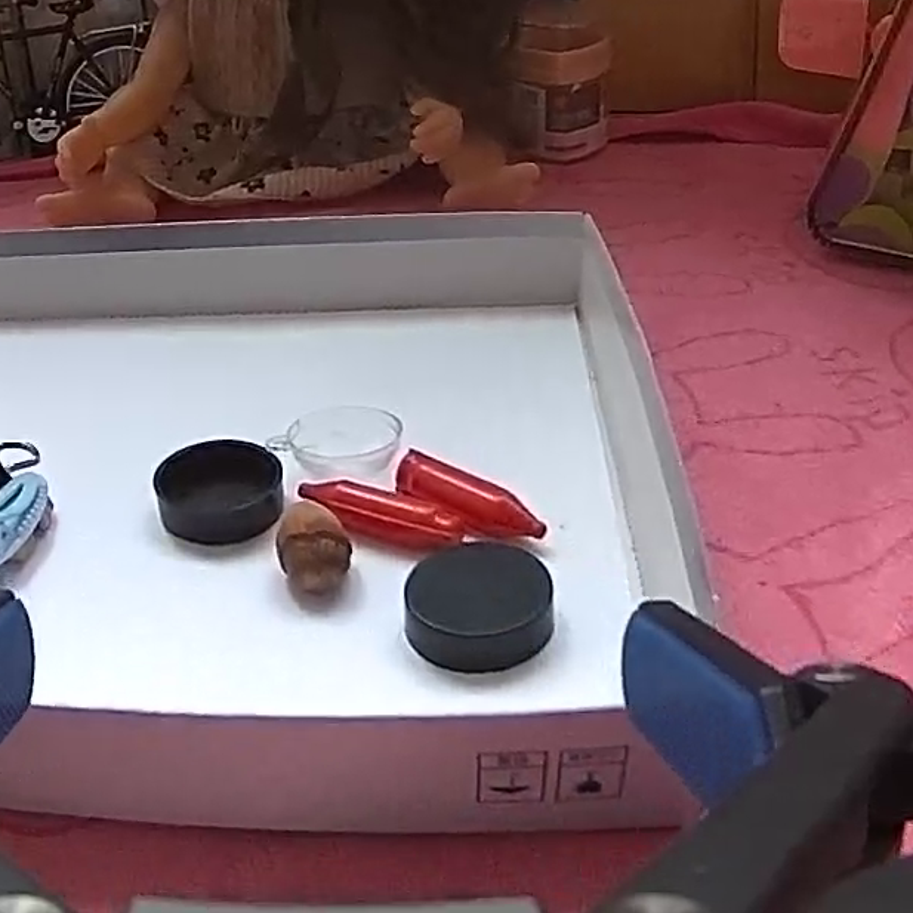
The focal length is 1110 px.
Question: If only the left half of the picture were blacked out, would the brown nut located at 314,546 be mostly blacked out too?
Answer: yes

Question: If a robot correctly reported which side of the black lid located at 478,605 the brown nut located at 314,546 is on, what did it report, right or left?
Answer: left

